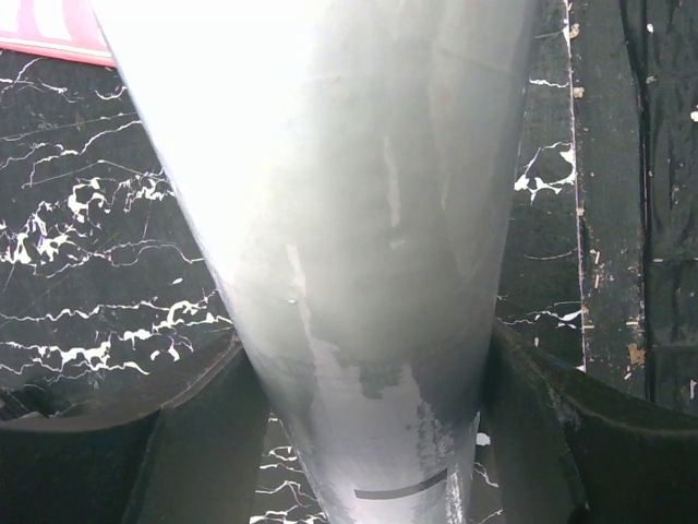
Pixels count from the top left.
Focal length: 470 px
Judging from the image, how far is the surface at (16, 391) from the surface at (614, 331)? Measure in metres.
About 0.511 m.
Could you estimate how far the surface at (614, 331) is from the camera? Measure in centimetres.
About 26.6 cm.
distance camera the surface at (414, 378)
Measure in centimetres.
About 9.0 cm.
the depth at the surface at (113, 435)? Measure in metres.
About 0.061 m.
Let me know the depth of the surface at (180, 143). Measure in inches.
About 2.5 in.
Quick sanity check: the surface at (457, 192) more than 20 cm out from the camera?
No.
